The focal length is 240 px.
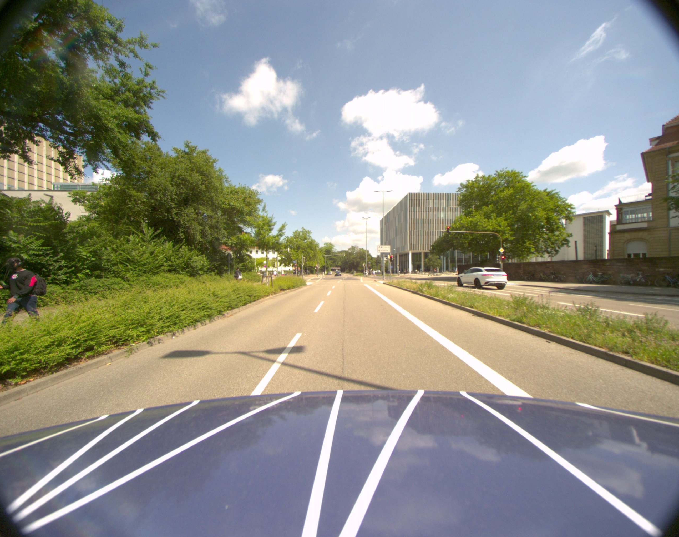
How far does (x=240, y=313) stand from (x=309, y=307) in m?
2.93

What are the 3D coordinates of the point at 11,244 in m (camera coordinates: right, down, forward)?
(-9.98, -0.71, 7.32)

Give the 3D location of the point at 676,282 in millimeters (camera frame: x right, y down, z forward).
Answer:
(23971, 986, 16916)

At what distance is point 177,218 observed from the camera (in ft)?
55.4

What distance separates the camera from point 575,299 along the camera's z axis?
12804mm

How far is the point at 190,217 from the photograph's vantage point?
1748 cm

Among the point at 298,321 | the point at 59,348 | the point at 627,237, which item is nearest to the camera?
the point at 59,348

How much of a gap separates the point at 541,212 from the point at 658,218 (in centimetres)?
1285

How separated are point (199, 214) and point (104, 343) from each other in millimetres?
17829

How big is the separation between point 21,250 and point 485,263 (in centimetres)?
4268

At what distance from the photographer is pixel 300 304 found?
11848 mm

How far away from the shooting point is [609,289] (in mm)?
17454

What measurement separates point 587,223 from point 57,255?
75844 millimetres

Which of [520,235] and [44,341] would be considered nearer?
[44,341]

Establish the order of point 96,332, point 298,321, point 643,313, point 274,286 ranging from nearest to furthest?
point 96,332 < point 298,321 < point 643,313 < point 274,286

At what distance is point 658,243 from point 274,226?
43391mm

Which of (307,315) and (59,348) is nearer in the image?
(59,348)

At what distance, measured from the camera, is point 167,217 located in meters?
18.1

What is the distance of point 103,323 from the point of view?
4.43m

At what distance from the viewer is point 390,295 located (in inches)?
564

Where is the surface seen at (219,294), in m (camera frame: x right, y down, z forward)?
(-4.27, 0.94, 8.50)

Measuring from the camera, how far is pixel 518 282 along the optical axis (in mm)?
27815

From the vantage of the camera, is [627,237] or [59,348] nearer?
[59,348]
